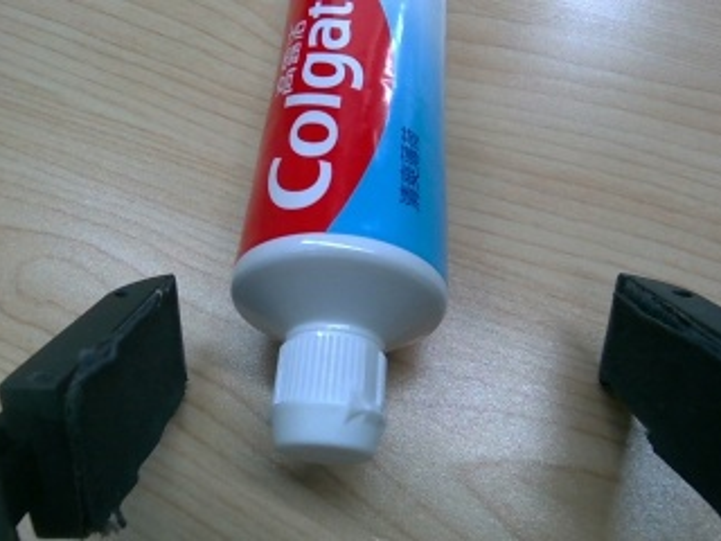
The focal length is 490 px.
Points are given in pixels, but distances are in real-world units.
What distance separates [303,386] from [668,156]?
116mm

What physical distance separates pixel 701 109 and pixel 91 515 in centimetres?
16.8

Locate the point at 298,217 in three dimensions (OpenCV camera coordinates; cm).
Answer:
(-1.0, -0.8, 7.6)

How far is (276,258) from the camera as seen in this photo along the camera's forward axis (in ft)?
0.245

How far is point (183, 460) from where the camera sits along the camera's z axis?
3.68 inches

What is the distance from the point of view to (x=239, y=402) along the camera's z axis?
3.89 inches

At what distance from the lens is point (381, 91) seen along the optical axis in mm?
93

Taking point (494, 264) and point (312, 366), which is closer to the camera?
point (312, 366)

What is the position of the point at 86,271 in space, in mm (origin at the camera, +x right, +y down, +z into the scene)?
(-63, 0, 112)

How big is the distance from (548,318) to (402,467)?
4.5cm

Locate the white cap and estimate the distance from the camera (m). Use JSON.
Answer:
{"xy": [330, 391], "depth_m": 0.072}

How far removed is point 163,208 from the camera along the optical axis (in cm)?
12.0

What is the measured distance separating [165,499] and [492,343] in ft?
0.234

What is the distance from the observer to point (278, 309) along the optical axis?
7.9cm

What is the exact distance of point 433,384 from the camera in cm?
10.1

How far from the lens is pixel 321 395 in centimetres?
7.1

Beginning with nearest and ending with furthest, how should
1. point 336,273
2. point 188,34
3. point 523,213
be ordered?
point 336,273 → point 523,213 → point 188,34

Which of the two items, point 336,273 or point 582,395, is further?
point 582,395
